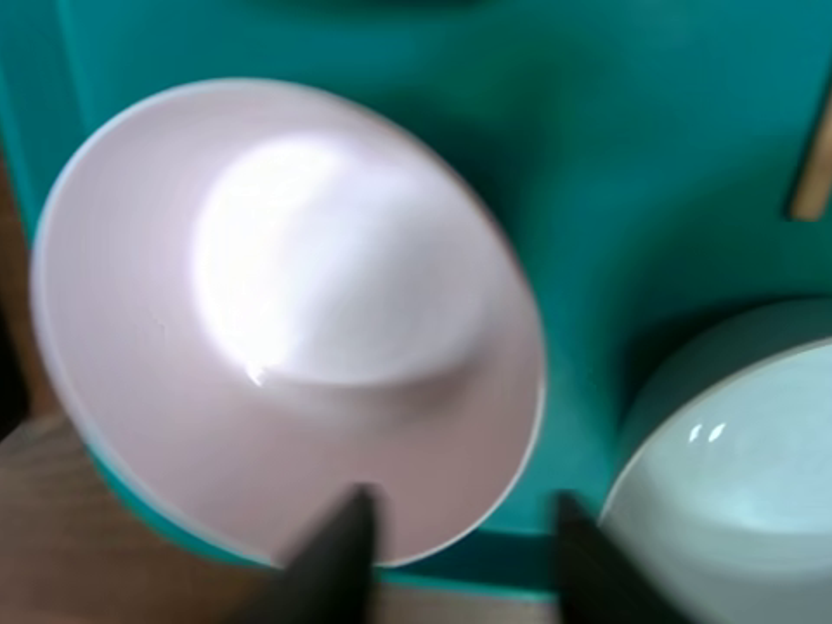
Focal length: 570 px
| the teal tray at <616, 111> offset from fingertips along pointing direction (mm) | 79 |
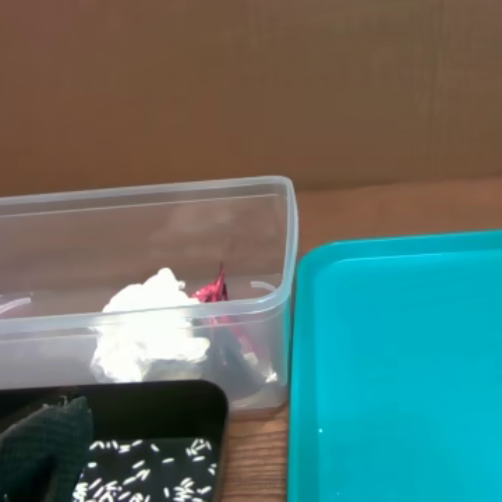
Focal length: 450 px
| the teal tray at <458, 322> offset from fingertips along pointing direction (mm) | 228 |
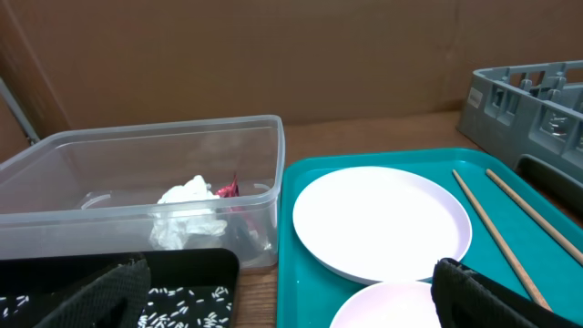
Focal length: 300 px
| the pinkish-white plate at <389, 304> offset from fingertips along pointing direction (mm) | 80 |
